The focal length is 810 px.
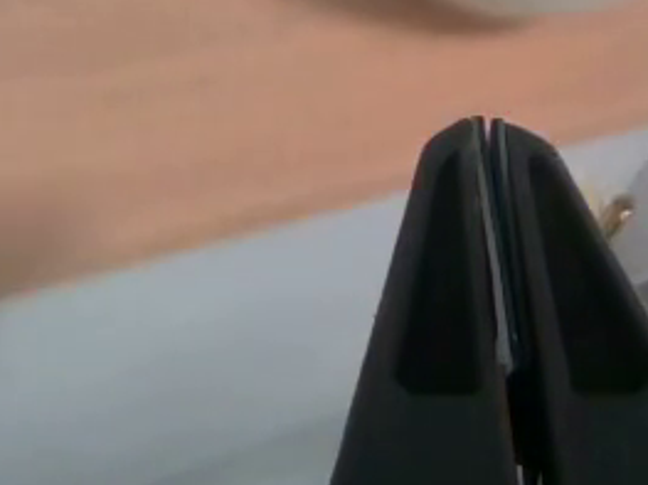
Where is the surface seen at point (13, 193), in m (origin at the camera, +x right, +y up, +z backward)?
(-0.104, 0.017, -0.290)

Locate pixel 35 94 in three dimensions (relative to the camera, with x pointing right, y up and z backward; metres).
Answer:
(-0.104, 0.055, -0.307)

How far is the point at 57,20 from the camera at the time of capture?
0.323m

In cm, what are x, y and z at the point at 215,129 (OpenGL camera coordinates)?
(-3.9, 4.3, -30.7)

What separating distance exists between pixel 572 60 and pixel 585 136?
36 mm

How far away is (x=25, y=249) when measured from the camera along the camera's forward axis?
11.03 inches

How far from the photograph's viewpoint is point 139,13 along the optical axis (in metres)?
0.328

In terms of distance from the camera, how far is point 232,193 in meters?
0.296

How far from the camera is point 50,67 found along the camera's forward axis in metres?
0.313

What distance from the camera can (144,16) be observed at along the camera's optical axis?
328 mm

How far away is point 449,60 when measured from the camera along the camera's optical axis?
1.080ft

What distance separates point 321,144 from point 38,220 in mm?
102

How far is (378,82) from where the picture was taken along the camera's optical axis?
1.057 feet

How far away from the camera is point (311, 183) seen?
29.9cm
